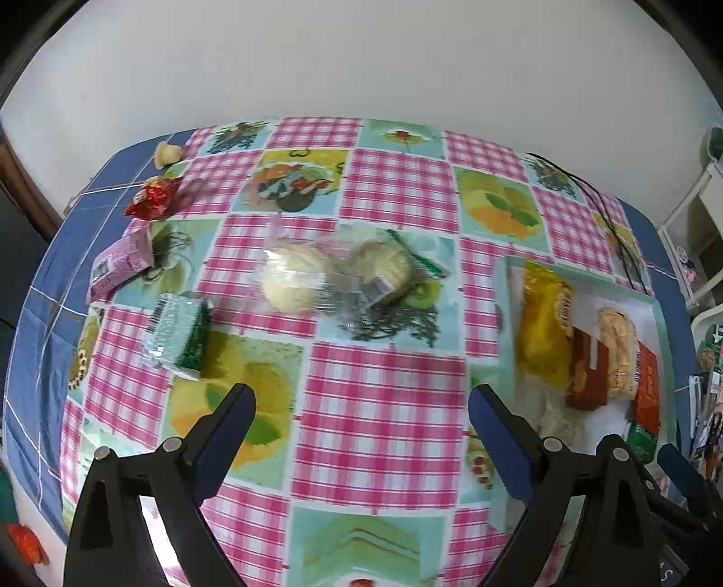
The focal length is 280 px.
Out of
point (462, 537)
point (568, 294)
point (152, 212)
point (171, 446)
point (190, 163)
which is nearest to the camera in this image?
point (171, 446)

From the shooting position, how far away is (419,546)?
5.85 inches

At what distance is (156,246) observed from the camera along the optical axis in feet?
0.826

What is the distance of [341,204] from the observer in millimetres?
273

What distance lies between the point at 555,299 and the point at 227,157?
0.421m

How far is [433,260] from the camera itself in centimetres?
25.2

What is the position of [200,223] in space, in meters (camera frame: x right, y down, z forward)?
(-0.179, -0.097, 0.263)

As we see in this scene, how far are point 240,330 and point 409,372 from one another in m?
0.141

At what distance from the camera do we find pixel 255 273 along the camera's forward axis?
0.239 m

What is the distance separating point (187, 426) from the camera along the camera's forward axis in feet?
0.592

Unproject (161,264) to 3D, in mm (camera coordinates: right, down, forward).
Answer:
(-215, -50, 243)

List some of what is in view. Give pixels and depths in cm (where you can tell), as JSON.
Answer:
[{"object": "pink pack", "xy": [120, 264]}, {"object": "small pale snack", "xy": [165, 154], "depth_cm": 29.9}, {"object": "red wrapper", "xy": [154, 199], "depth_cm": 23.6}, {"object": "green-silver pack", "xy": [179, 334], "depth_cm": 18.4}]

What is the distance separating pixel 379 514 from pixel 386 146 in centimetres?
39.2

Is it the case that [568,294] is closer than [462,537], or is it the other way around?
[462,537]

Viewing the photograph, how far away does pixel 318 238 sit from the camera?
256 mm

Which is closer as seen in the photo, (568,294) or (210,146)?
(568,294)

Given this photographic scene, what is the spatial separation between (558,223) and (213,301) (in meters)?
0.406

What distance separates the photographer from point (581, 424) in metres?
0.182
